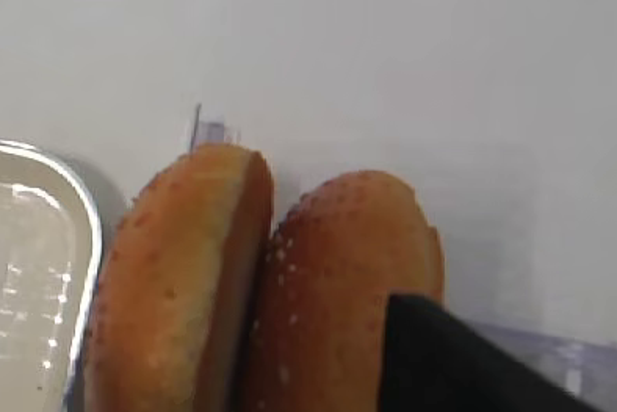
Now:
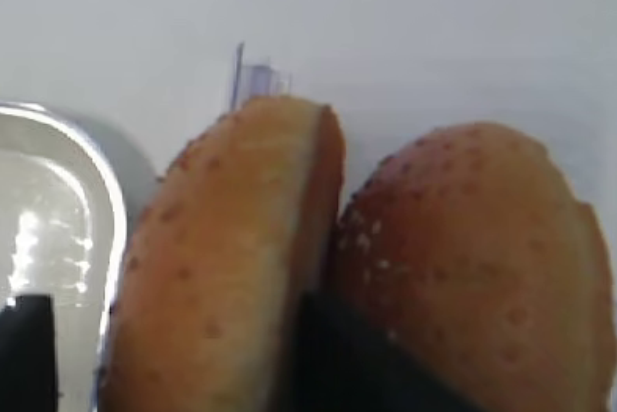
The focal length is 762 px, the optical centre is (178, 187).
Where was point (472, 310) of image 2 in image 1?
[347, 297]
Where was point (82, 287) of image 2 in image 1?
[62, 299]
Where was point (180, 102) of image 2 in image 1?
[149, 148]
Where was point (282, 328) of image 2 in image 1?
[211, 297]
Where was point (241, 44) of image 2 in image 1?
[199, 105]
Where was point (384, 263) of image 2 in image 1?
[292, 267]
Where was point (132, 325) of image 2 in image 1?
[112, 295]
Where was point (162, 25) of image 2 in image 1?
[136, 85]
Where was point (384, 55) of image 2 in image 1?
[314, 118]
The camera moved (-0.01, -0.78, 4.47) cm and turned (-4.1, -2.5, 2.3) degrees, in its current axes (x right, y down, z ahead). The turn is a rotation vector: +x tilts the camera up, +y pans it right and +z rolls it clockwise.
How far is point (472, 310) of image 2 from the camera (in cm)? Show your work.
Same point in image 1: (347, 297)
Lens distortion: small
Corrected for the turn = (347, 297) rotated by (4.1, 2.5, -2.3) degrees = (384, 235)
Disparity in x = 384 - 472 = -88 px
Pixels from centre = 384 - 178 = 206 px
Depth = (focal length · move right - pixels from centre · move ahead) / disparity = (762 · (-0.01) - 206 · 4.47) / (-88) = (-7.62 - 920.82) / (-88) = -928.44 / (-88) = 10.6 cm
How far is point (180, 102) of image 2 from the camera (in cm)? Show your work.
Same point in image 1: (149, 148)
Lens distortion: small
Corrected for the turn = (149, 148) rotated by (4.1, 2.5, -2.3) degrees = (180, 94)
Disparity in y = 94 - 102 = -8 px, too small to triangulate
Estimated depth ≈ 20.8 cm
